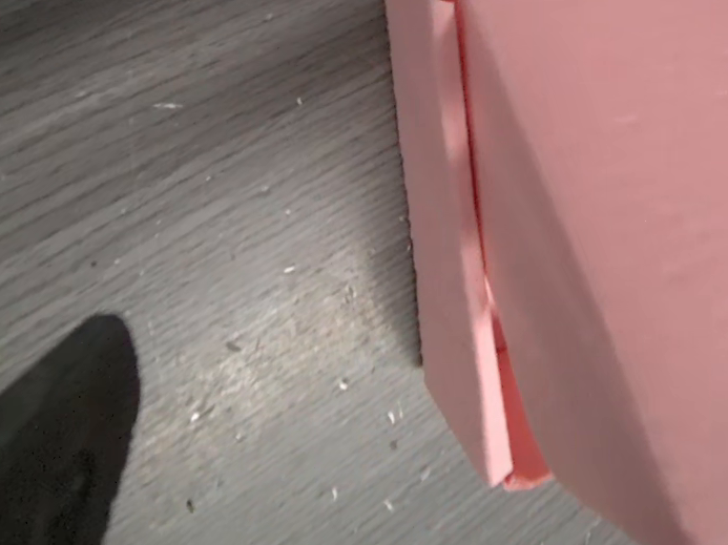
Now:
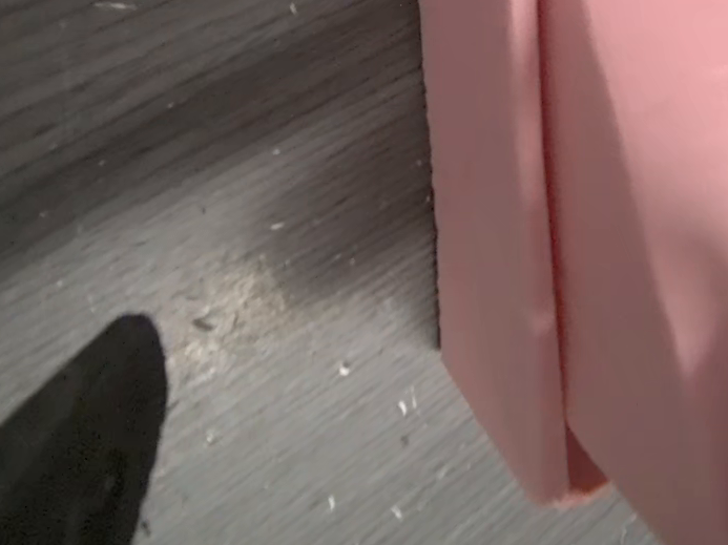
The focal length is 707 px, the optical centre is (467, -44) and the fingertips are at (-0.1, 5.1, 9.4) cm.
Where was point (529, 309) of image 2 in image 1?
[472, 324]
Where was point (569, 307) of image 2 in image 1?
[502, 317]
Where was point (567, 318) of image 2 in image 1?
[501, 327]
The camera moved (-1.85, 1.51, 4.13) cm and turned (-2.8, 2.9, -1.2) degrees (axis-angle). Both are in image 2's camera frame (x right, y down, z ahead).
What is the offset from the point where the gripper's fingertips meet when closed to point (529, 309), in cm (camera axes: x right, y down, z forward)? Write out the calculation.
In image 1: (472, 324)
Lens distortion: small
Corrected for the turn = (472, 324) rotated by (2.8, -2.9, 1.2) degrees = (429, 281)
Shift in x = 429 - 529 = -100 px
Pixels from centre = 429 - 467 = -38 px
Depth = (focal length * move right - pixels from centre * move ahead) / shift = (707 * (-1.85) - (-38) * 4.13) / (-100) = (-1307.95 - (-156.94)) / (-100) = -1151.01 / (-100) = 11.5 cm
Right of the camera ≈ 1.0 cm
Down from the camera ≈ 5.4 cm
From the fingertips = (right, down, depth) - fingertips = (1.0, 5.4, 11.5) - (-0.1, 5.1, 9.4) = (1.1, 0.3, 2.1) cm
Would closing now pinch that exact spot? no
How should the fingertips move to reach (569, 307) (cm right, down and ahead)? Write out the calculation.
In image 1: (502, 317)
Lens distortion: small
Corrected for the turn = (502, 317) rotated by (2.8, -2.9, 1.2) degrees = (459, 274)
Shift in x = 459 - 569 = -110 px
Pixels from centre = 459 - 467 = -8 px
Depth = (focal length * move right - pixels from centre * move ahead) / shift = (707 * (-1.85) - (-8) * 4.13) / (-110) = (-1307.95 - (-33.04)) / (-110) = -1274.91 / (-110) = 11.6 cm
Right of the camera ≈ 1.7 cm
Down from the camera ≈ 5.4 cm
From the fingertips = (right, down, depth) - fingertips = (1.7, 5.4, 11.6) - (-0.1, 5.1, 9.4) = (1.8, 0.3, 2.2) cm
Would closing now pinch that exact spot? no
